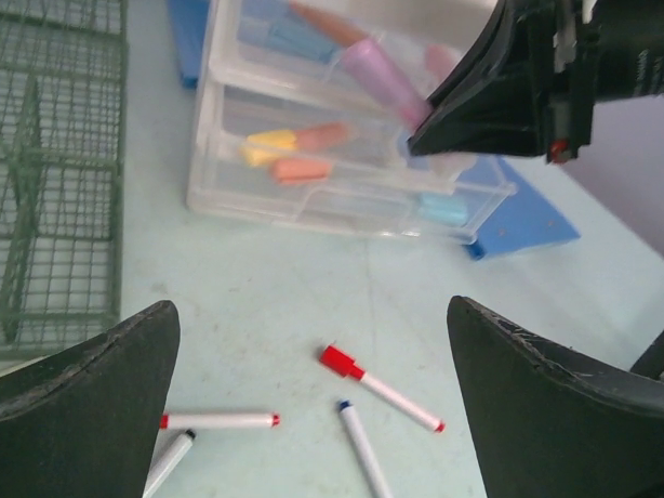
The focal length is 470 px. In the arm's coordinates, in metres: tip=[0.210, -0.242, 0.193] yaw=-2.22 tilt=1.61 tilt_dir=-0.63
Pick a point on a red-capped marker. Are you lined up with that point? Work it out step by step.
Red-capped marker: at (339, 359)
Going straight down, the gripper lands at: (219, 477)
Gap right in the picture ≈ 0.076 m
Gap up in the picture ≈ 0.087 m
Picture right, in the arm's axes = (cos(yaw), sin(yaw)) = (cos(-2.22), sin(-2.22)) = (-0.605, -0.797)
Picture up, in the arm's axes = (-sin(yaw), cos(yaw)) = (0.797, -0.605)
Move = gap right × picture right + gap up × picture up = 0.076 × (-0.605, -0.797) + 0.087 × (0.797, -0.605) = (0.023, -0.113) m
New position = tip + move = (0.210, -0.242) + (0.023, -0.113) = (0.233, -0.355) m
Distance to move = √(0.023² + (-0.113)²) = 0.115 m
Lined up (within 0.02 m)? 0.115 ≥ 0.02, so no
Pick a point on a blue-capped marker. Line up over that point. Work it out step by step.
Blue-capped marker: at (347, 413)
Going straight down, the gripper lands at: (219, 477)
Gap right in the picture ≈ 0.083 m
Gap up in the picture ≈ 0.048 m
Picture right, in the arm's axes = (cos(yaw), sin(yaw)) = (cos(-2.22), sin(-2.22)) = (-0.605, -0.797)
Picture up, in the arm's axes = (-sin(yaw), cos(yaw)) = (0.797, -0.605)
Move = gap right × picture right + gap up × picture up = 0.083 × (-0.605, -0.797) + 0.048 × (0.797, -0.605) = (-0.012, -0.095) m
New position = tip + move = (0.210, -0.242) + (-0.012, -0.095) = (0.198, -0.337) m
Distance to move = √((-0.012)² + (-0.095)²) = 0.096 m
Lined up before the move (within 0.02 m)? 0.096 ≥ 0.02, so no
